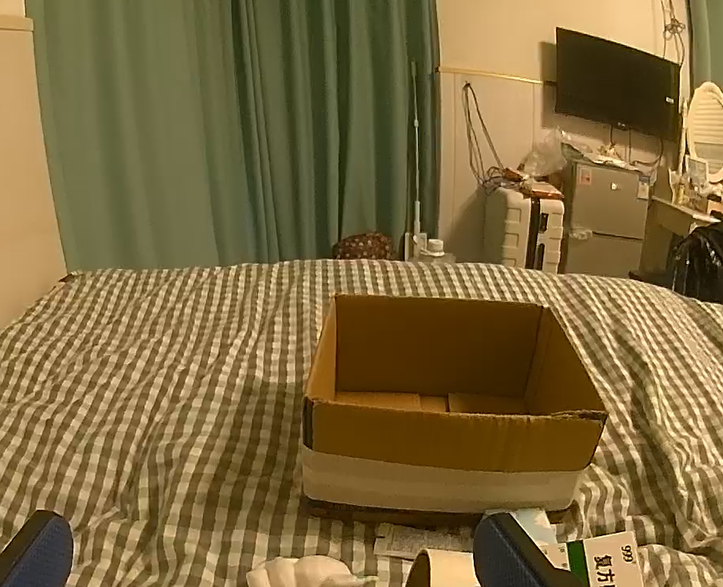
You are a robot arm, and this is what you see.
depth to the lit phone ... not found
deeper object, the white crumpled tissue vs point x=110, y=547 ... point x=110, y=547
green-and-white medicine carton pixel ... x=602, y=580
